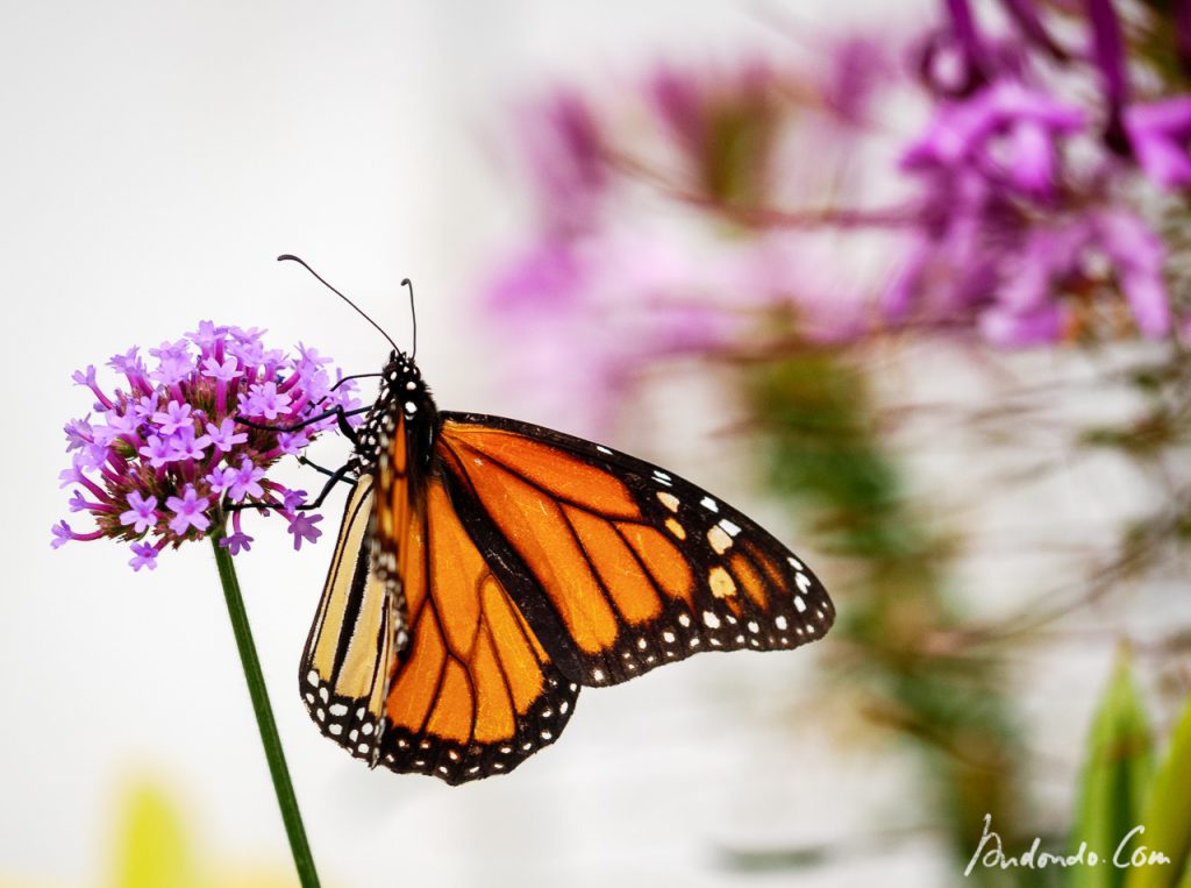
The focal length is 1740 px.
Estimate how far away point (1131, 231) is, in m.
0.206
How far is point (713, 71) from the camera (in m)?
0.299
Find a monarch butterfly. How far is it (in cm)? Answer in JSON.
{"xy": [519, 585], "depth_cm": 20.4}
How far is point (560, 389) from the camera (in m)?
0.271
